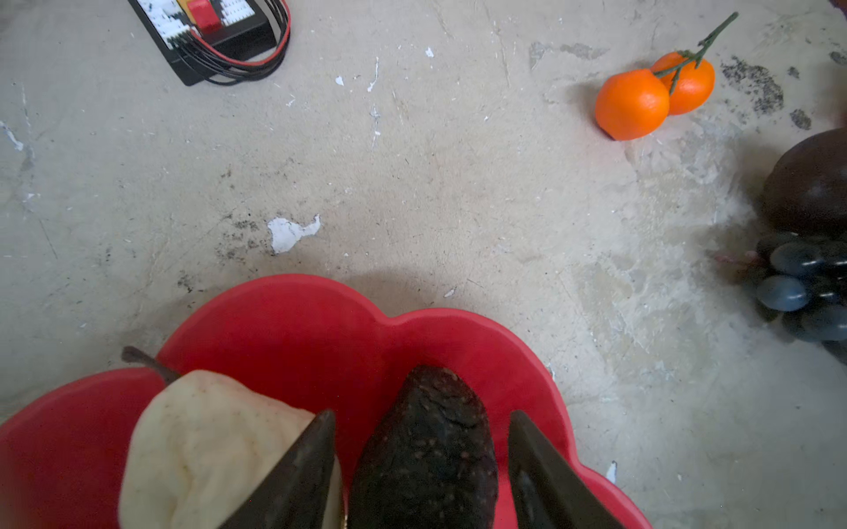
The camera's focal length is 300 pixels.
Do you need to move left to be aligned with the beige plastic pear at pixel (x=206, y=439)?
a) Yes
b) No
a) Yes
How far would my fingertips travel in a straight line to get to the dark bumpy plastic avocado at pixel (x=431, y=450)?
1.5 cm
